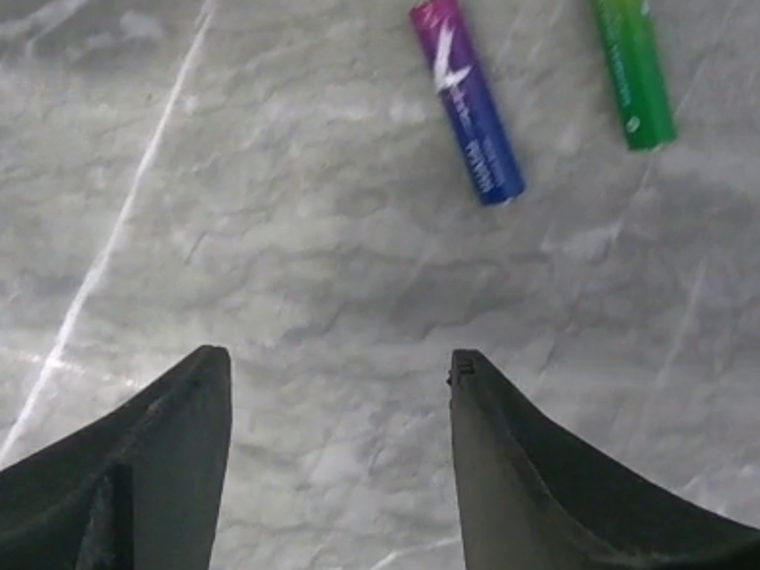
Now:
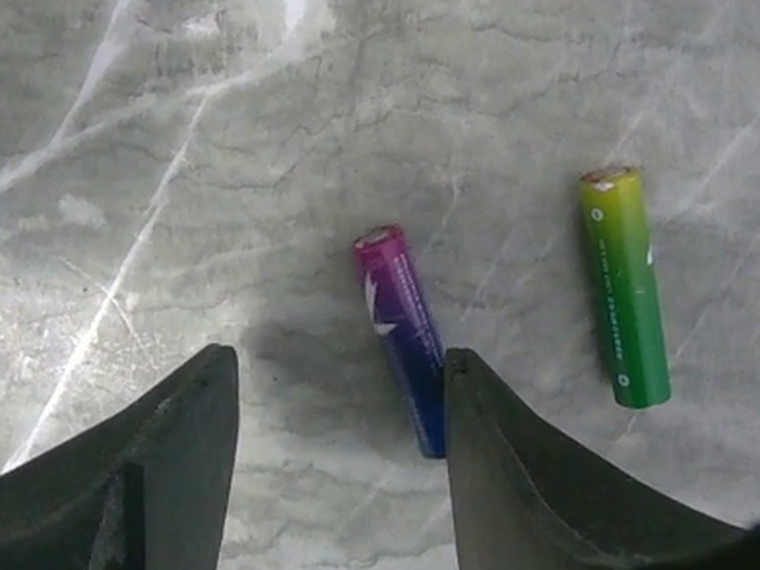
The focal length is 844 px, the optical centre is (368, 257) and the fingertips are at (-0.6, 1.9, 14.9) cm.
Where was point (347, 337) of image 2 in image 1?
[384, 120]
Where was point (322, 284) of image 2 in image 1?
[359, 72]
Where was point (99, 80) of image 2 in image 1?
out of view
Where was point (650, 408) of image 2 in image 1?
[660, 152]
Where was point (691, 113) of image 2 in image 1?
out of view
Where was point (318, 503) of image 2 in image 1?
[370, 281]
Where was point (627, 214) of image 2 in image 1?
out of view
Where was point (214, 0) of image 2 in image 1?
out of view
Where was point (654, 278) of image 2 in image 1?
[651, 31]
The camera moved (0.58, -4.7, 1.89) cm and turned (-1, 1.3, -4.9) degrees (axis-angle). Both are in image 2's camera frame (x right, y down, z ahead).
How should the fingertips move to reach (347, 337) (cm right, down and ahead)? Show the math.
In image 1: (384, 120)
Lens distortion: small
With the camera's turn undone = (384, 120) rotated by (1, -1.3, 4.9) degrees = (377, 106)
Parallax in y = 106 - 337 = -231 px
Pixels from centre = 106 - 257 = -151 px
Depth = (focal length × move down - pixels from centre × move ahead) / parallax = (844 × (-4.7) - (-151) × 1.89) / (-231) = (-3966.8 - (-285.39)) / (-231) = -3681.41 / (-231) = 15.9 cm
Right of the camera = (x - centre x) × depth / focal length = (347 - 368) × 15.9 / 844 = -0.4 cm
Down from the camera = (y - centre y) × depth / focal length = (337 - 257) × 15.9 / 844 = 1.5 cm
From the fingertips = (right, down, depth) - fingertips = (-0.4, 1.5, 15.9) - (-0.6, 1.9, 14.9) = (0.2, -0.4, 1.0) cm
Between the fingers? maybe
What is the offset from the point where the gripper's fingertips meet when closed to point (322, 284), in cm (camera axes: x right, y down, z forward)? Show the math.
In image 1: (359, 72)
Lens distortion: small
With the camera's turn undone = (359, 72) rotated by (1, -1.3, 4.9) degrees = (356, 56)
Parallax in y = 56 - 284 = -228 px
Pixels from centre = 56 - 257 = -201 px
Depth = (focal length × move down - pixels from centre × move ahead) / parallax = (844 × (-4.7) - (-201) × 1.89) / (-228) = (-3966.8 - (-379.89)) / (-228) = -3586.91 / (-228) = 15.7 cm
Right of the camera = (x - centre x) × depth / focal length = (322 - 368) × 15.7 / 844 = -0.9 cm
Down from the camera = (y - centre y) × depth / focal length = (284 - 257) × 15.7 / 844 = 0.5 cm
From the fingertips = (right, down, depth) - fingertips = (-0.9, 0.5, 15.7) - (-0.6, 1.9, 14.9) = (-0.3, -1.4, 0.8) cm
Between the fingers? no
